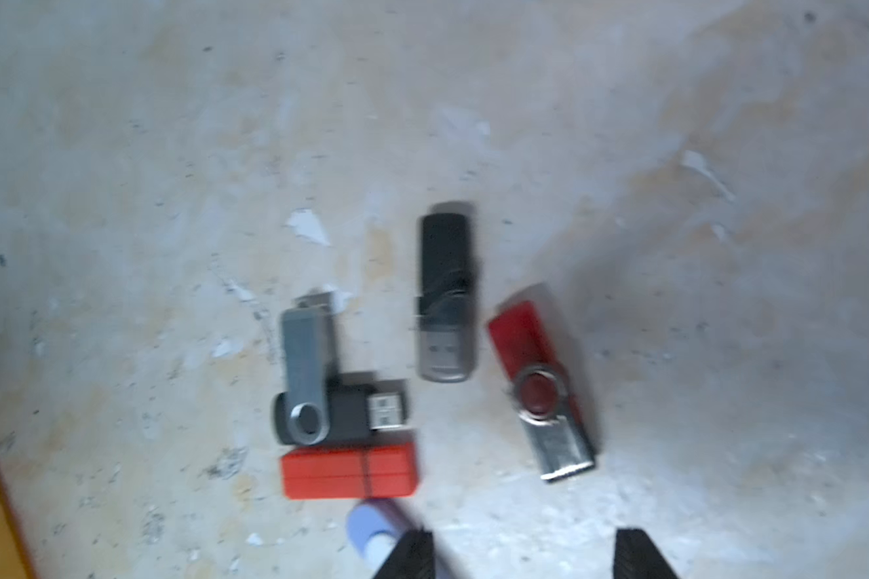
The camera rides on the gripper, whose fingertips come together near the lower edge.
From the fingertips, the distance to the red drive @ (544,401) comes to 0.053 m.
